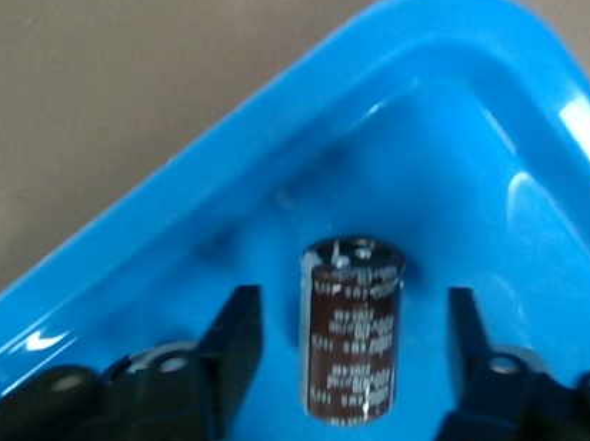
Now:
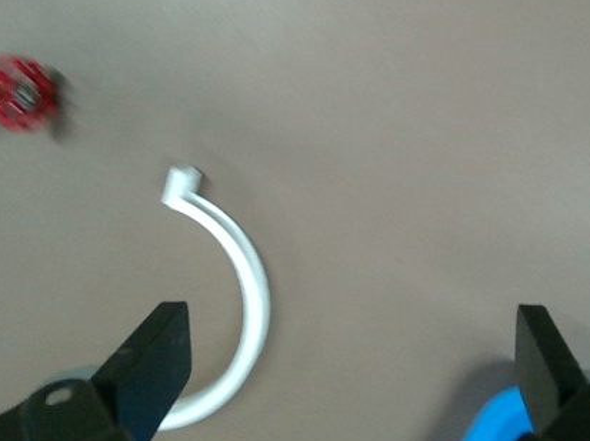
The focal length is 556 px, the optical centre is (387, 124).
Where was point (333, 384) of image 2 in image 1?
out of view
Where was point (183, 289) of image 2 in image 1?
out of view
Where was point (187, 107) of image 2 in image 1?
out of view
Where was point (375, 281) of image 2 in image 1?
out of view
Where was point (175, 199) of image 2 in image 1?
out of view
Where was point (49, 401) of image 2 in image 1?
on the gripper
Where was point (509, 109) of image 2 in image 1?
out of view
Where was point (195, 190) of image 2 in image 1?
out of view
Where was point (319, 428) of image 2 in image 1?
out of view
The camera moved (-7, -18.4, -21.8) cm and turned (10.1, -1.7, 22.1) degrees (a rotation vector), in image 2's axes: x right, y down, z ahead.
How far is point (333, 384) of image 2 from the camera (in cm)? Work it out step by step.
Same point in image 1: out of view, so can't triangulate
Depth by eye ≈ 39.2 cm
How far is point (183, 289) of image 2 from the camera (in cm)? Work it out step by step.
Same point in image 1: out of view, so can't triangulate
Depth by eye ≈ 39.7 cm
